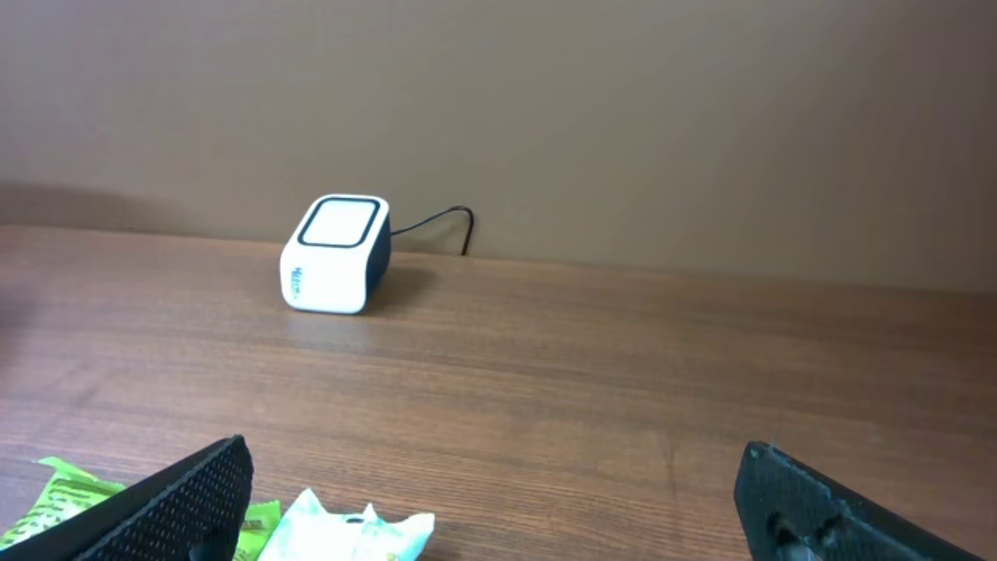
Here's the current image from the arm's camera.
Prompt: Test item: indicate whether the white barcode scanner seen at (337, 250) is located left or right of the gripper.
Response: left

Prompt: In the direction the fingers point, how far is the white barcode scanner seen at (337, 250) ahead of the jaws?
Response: 386 millimetres

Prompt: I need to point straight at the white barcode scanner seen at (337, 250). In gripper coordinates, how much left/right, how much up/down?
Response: left 155 millimetres, down 107 millimetres

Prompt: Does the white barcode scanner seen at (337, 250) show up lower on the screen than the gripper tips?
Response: no

